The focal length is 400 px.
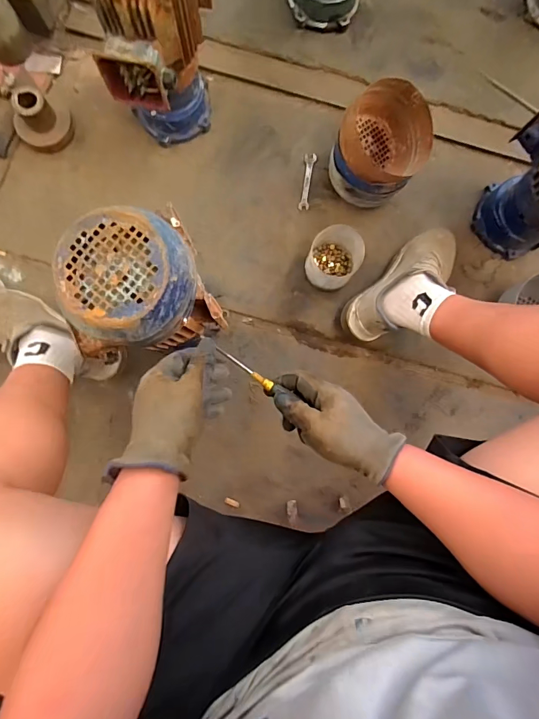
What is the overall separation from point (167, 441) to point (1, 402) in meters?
0.35

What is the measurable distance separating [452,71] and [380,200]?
44.1 cm

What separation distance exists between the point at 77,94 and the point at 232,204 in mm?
450

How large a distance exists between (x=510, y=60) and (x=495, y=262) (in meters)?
0.54

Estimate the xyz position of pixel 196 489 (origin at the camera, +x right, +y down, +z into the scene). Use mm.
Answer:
(-154, 274, 837)

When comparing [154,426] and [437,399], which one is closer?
[154,426]

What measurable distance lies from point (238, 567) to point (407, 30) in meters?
1.26

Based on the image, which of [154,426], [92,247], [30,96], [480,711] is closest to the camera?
[480,711]

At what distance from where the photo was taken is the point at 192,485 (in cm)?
83.6

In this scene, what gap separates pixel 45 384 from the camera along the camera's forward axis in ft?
2.10

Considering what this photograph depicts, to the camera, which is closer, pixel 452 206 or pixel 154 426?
pixel 154 426

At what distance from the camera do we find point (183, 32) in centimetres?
68.3

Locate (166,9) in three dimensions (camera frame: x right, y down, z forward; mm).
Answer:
(-164, -555, 632)

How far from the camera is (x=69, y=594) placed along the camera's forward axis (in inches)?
12.87

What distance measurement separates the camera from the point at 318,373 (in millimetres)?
857

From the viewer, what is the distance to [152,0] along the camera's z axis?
61.2 centimetres

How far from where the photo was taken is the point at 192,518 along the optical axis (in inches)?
18.42

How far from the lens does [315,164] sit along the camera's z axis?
3.062 ft

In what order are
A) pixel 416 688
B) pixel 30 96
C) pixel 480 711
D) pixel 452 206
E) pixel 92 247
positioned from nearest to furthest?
pixel 480 711 < pixel 416 688 < pixel 92 247 < pixel 30 96 < pixel 452 206

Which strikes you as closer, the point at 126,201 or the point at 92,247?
the point at 92,247

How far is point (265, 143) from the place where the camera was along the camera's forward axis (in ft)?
3.08

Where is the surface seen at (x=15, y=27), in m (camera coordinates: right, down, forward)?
(-0.559, -0.731, 0.874)

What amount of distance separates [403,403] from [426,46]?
90.2cm
